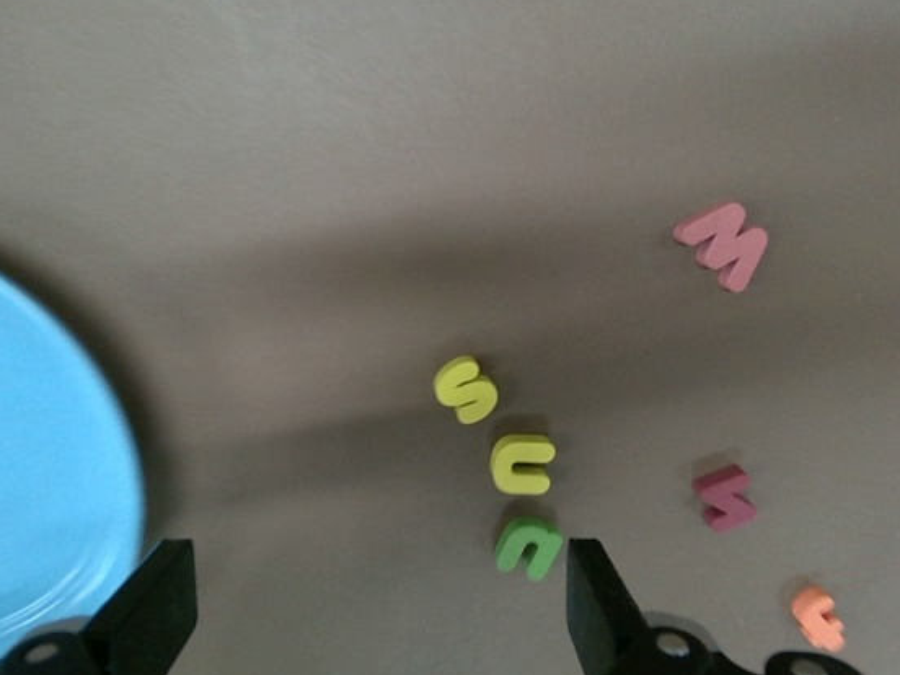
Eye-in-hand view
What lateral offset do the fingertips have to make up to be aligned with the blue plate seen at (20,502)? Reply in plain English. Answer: Probably 14.2 cm to the left.
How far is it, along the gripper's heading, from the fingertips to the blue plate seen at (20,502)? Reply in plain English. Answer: Approximately 7.2 cm.
